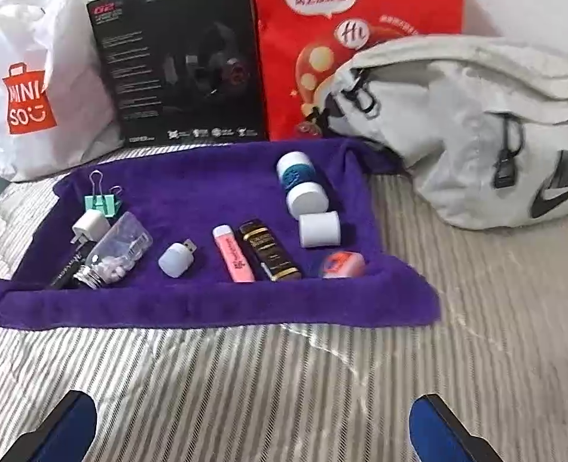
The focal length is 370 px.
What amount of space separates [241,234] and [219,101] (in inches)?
8.27

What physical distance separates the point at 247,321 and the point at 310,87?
276 mm

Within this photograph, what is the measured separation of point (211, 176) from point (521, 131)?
1.063ft

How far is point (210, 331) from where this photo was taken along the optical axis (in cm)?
26.9

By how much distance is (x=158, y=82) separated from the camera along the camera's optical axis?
43.6cm

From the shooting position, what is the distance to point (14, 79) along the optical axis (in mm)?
364

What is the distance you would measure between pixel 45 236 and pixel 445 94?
407 millimetres

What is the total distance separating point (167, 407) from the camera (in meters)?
0.22

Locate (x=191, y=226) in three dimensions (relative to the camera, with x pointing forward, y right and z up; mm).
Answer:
(356, -91, 6)

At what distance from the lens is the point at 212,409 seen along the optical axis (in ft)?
0.72

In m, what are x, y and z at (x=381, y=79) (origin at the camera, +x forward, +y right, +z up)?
(0.325, 0.094, 0.147)

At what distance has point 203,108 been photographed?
17.99 inches

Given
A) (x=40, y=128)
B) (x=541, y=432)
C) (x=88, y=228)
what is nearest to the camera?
(x=541, y=432)

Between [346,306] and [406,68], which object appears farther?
[406,68]

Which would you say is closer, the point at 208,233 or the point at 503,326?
the point at 503,326

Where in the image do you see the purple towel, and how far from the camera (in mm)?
(211, 310), 261 mm

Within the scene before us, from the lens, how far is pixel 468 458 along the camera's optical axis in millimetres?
69

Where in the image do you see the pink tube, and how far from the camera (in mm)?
(234, 254), 307 mm

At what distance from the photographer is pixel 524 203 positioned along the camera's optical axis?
304mm

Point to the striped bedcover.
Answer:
[305,421]
